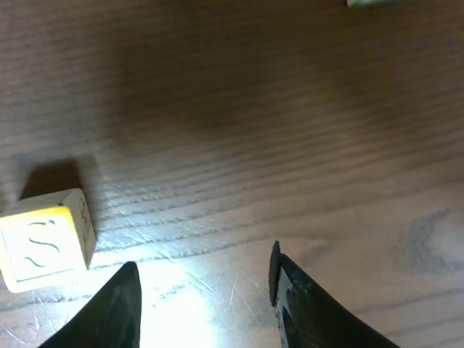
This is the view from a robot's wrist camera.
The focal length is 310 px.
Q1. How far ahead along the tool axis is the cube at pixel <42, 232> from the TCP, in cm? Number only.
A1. 2.5

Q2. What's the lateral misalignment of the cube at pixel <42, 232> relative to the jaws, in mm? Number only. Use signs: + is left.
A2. +59

